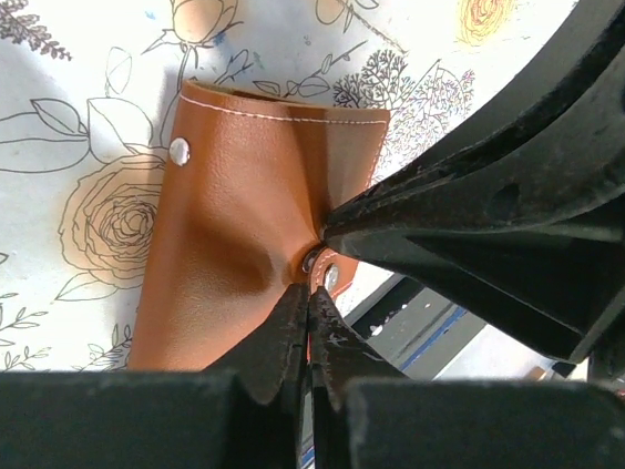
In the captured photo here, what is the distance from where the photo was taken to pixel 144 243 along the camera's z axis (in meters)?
0.132

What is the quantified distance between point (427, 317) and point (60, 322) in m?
0.217

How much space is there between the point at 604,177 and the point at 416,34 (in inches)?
4.53

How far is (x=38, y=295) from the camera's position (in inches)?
4.69

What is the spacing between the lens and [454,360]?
14.71 inches

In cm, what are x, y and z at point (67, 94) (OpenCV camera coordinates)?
(-5.2, -3.0, 10.0)

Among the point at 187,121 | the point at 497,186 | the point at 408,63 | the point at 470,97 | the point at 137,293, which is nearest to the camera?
the point at 497,186

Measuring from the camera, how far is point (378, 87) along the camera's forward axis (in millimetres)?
161

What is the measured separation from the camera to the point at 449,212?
10.3 centimetres

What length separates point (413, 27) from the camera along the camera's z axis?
15.7 cm

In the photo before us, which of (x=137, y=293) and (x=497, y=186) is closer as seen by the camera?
(x=497, y=186)

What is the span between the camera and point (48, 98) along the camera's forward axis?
0.098 meters

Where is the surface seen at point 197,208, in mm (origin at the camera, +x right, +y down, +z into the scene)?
(-29, -6, 121)

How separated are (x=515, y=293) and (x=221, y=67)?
0.092 metres

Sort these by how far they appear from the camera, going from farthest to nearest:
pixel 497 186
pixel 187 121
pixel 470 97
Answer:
1. pixel 470 97
2. pixel 187 121
3. pixel 497 186

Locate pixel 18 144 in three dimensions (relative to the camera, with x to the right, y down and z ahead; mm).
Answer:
(-62, -19, 99)

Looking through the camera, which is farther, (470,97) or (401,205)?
(470,97)

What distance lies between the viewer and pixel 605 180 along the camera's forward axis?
6.2 cm

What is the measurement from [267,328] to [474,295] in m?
0.064

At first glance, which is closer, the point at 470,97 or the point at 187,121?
the point at 187,121

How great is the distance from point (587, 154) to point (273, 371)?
0.058m

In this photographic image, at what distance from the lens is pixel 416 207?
11.4cm

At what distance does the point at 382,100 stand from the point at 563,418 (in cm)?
14.7
